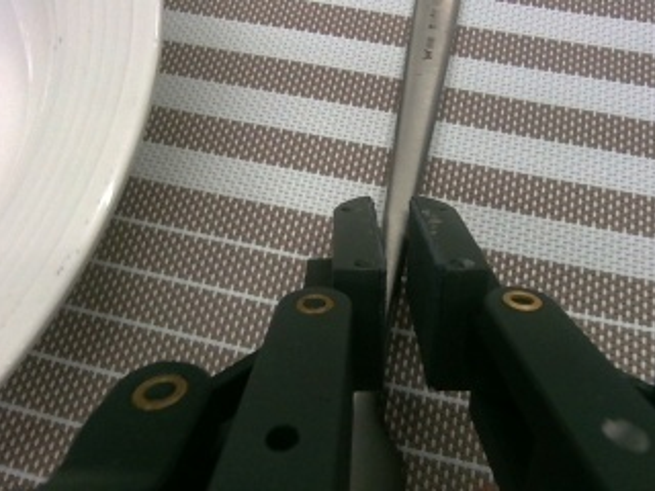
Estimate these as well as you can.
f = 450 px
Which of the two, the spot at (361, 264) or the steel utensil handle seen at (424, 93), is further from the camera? the steel utensil handle seen at (424, 93)
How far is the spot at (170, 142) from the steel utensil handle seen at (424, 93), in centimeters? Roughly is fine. 7 cm
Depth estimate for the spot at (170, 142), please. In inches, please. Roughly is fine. 5 in
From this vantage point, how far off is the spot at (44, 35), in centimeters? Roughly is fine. 12 cm
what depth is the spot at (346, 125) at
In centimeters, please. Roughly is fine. 12 cm
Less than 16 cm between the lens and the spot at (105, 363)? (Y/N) Y
